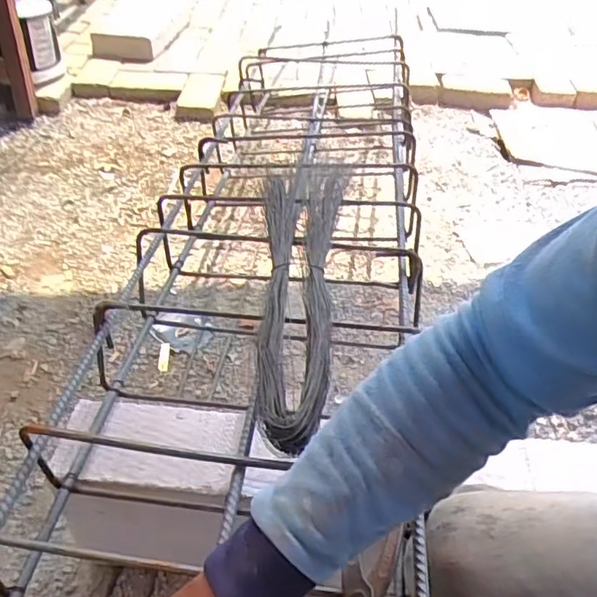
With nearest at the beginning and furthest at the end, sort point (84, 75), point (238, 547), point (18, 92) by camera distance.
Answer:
point (238, 547) → point (18, 92) → point (84, 75)

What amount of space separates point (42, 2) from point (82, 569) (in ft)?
5.00

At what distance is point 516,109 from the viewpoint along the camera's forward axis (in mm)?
1737

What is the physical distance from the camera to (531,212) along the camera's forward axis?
1336mm

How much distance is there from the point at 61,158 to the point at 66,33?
0.93m

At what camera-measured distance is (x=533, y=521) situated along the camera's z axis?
0.47 m

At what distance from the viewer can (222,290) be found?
3.679 feet

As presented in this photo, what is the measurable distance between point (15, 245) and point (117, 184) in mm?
297

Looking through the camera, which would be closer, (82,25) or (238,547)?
(238,547)

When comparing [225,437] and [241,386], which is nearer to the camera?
[225,437]

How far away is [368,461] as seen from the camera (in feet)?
1.08

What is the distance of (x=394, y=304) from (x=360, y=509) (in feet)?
2.52

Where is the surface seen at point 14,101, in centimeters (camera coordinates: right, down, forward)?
(-79.0, -54.8, 161.5)

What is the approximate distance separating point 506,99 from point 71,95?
1.29 metres

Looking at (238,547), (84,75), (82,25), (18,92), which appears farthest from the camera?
(82,25)

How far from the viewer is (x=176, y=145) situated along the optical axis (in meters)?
1.52

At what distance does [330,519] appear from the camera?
1.057ft

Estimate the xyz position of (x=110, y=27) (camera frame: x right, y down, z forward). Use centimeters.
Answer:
(-74.9, -108.0, 231.1)

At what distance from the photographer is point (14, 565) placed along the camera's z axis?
2.354 feet

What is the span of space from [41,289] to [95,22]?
1.58 meters

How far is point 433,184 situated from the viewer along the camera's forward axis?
143.1 cm

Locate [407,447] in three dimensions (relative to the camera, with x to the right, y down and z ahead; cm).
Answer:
(6.2, 8.4, 32.8)

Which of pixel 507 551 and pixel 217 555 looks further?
pixel 507 551
